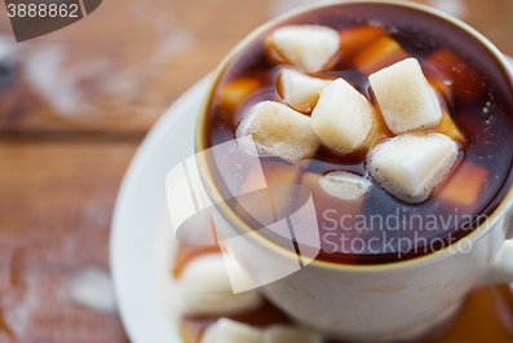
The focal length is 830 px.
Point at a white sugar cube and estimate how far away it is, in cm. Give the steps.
Position in the image: (412, 165)
Edges: (372, 175), (458, 152)
Size in pixels = sqrt((458 - 372)**2 + (175 - 152)**2) = 89 px
Physical size ~ 2.2 cm
Depth = focal length * physical size / size in pixels = 830 * 2.2 / 89 = 20.5 cm
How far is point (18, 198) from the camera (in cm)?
29.2
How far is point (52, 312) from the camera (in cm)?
26.6
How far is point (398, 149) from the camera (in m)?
0.206
